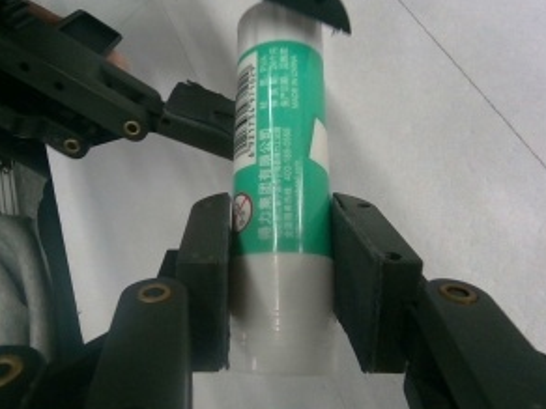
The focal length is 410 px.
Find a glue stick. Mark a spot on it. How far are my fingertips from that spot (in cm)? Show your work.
Where the fingertips would meet: pixel (276, 228), depth ≈ 11.2 cm
Glue stick: pixel (281, 262), depth ≈ 8.3 cm
Forward = object depth − fingertip depth = 8.3 − 11.2 = -2.9 cm
Right of the fingertips ≈ -0.1 cm
Down from the fingertips ≈ 0.5 cm
Straight-line distance = √(forward² + right² + down²) = √((-2.9)² + (-0.1)² + 0.5²) = 2.9 cm
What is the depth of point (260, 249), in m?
0.084
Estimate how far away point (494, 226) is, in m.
0.128
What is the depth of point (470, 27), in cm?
14.7
